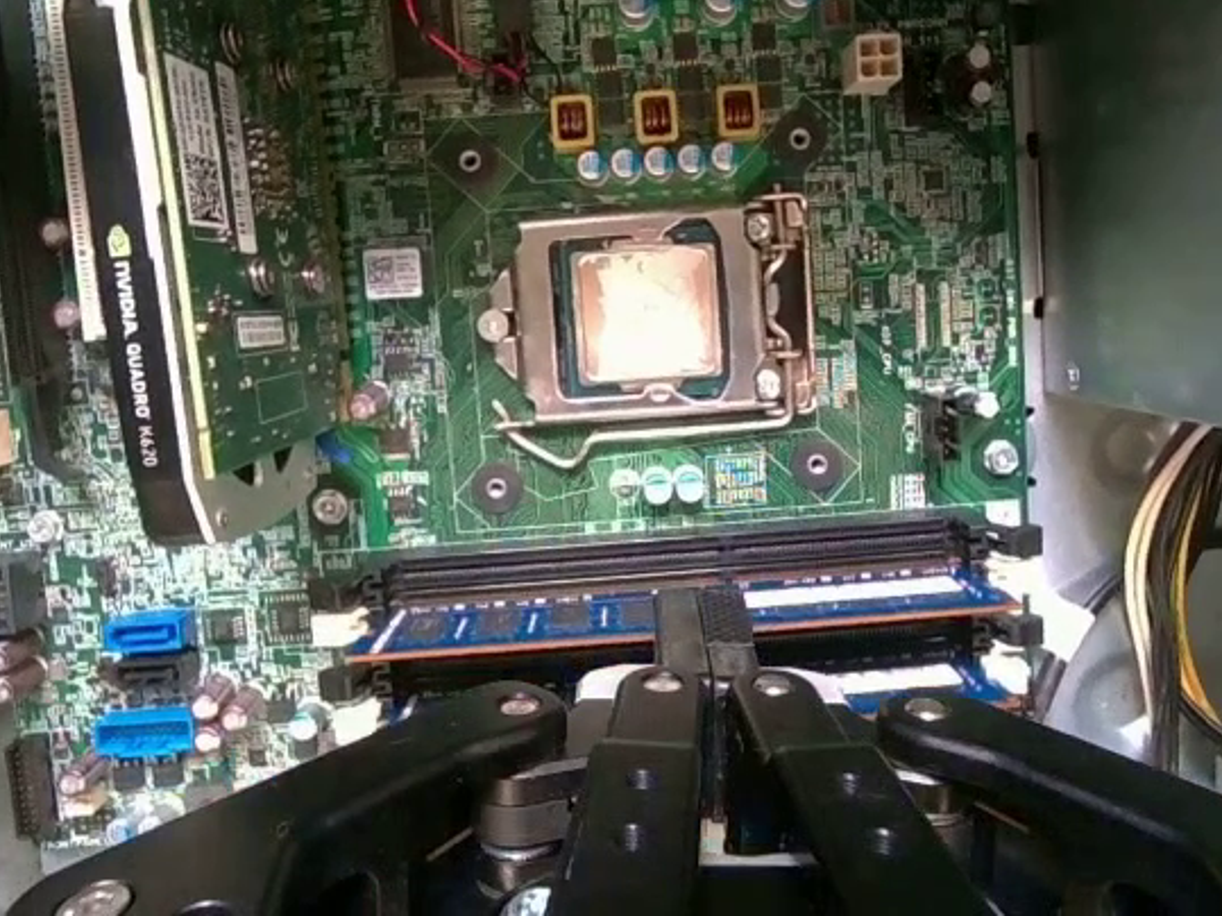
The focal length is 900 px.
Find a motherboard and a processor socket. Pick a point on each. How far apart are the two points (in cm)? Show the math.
Motherboard: at (436, 191), depth ~ 20.4 cm
Processor socket: at (667, 320), depth ~ 20.2 cm
Gap in the image plane ~ 6.0 cm
Depth gap = 20.4 - 20.2 = 0.2 cm
Distance = sqrt(gap in the image plane**2 + depth gap**2) = sqrt(6.0**2 + 0.2**2) = 6.0 cm
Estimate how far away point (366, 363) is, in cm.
20.7
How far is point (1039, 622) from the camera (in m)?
0.20
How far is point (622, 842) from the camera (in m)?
0.08
